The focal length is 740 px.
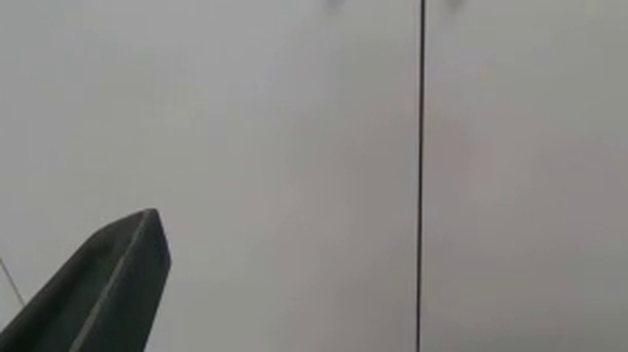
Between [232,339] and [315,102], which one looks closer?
[315,102]

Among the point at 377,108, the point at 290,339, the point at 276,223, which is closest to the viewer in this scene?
the point at 377,108

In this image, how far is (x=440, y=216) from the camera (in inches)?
23.66

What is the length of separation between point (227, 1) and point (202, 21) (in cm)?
2.4

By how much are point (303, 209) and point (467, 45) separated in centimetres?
19.6

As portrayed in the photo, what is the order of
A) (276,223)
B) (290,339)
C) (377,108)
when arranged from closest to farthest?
1. (377,108)
2. (276,223)
3. (290,339)

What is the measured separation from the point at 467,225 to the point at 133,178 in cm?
27.8

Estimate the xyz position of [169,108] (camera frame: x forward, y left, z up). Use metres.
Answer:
(0.569, 0.109, 0.050)

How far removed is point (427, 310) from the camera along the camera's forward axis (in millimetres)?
670

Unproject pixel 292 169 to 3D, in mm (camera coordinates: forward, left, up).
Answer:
(590, 18, 5)

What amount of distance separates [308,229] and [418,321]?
0.150 meters

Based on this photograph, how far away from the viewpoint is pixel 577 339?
0.670m

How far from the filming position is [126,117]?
0.578 metres

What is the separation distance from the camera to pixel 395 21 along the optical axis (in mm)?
504

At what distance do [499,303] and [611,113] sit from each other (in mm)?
215

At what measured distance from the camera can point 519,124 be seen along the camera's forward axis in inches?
21.23

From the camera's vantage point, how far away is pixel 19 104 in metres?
0.583

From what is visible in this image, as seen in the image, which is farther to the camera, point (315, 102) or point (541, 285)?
point (541, 285)

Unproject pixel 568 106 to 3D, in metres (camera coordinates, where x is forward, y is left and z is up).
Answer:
(0.525, -0.185, 0.051)

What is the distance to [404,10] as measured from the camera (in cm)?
49.9

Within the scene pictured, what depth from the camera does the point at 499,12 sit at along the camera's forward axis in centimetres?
49.0

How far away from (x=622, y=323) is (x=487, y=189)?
210mm

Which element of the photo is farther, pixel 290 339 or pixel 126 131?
pixel 290 339
